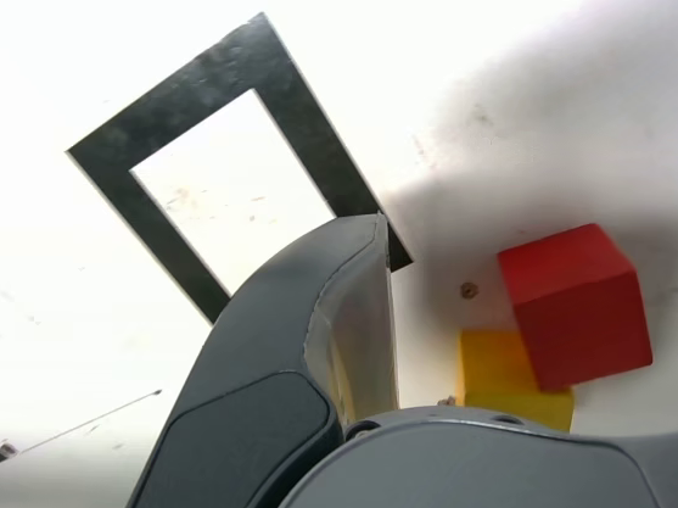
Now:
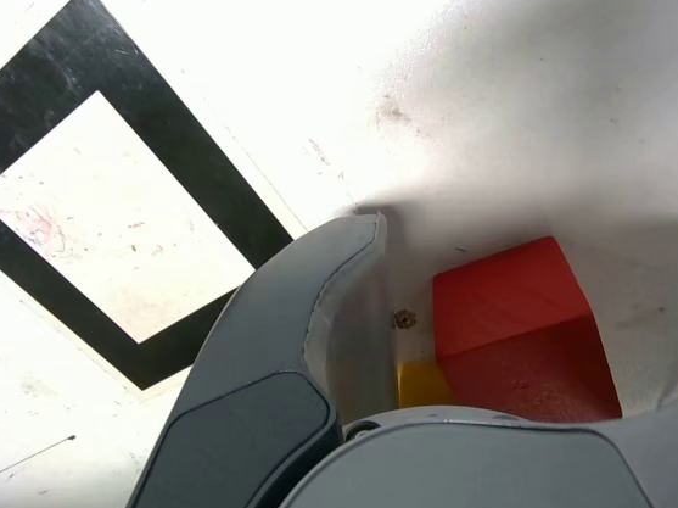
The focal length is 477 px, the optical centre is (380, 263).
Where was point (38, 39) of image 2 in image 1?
[214, 48]
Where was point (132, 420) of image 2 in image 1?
hidden
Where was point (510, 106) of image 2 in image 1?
[570, 118]
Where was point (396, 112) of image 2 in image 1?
[483, 118]
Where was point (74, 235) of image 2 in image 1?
[204, 205]
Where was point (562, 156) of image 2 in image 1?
[607, 159]
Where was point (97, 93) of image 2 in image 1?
[251, 90]
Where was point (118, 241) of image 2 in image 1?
[240, 212]
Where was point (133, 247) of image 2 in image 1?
[252, 217]
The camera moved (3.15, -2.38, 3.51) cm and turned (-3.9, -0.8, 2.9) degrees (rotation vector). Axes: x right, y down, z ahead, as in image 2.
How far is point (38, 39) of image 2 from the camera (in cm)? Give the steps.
Match in image 1: (214, 48)
Lens distortion: small
Without the rotation = (214, 48) rotated by (3.9, 0.8, -2.9) degrees = (204, 18)
Parallax in x = 204 − 38 = 166 px
Pixels from centre = 204 − 380 = -176 px
Depth = (focal length × move right − pixels from centre × move ahead) / parallax = (477 × 3.15 − (-176) × 3.51) / 166 = (1502.55 − (-617.76)) / 166 = 2120.31 / 166 = 12.8 cm
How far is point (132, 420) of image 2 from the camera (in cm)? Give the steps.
Match in image 1: hidden, so can't triangulate
Depth by eye ≈ 20.3 cm
